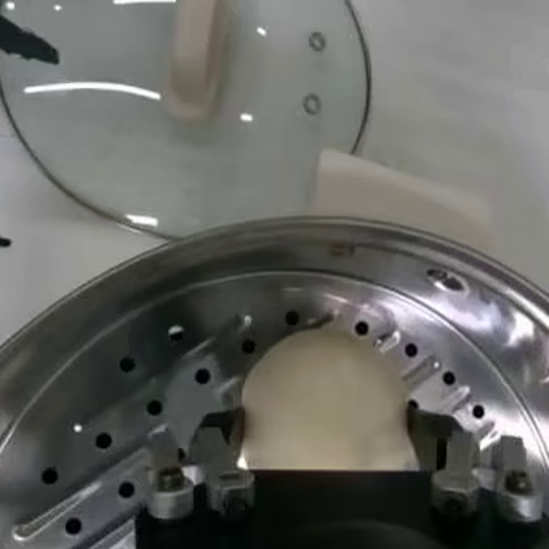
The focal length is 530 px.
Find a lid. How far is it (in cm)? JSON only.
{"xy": [106, 111], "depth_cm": 38.8}
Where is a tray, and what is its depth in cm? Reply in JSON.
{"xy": [106, 463], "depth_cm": 22.5}
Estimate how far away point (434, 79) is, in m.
0.45
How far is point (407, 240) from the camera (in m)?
0.19
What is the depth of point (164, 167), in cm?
39.1
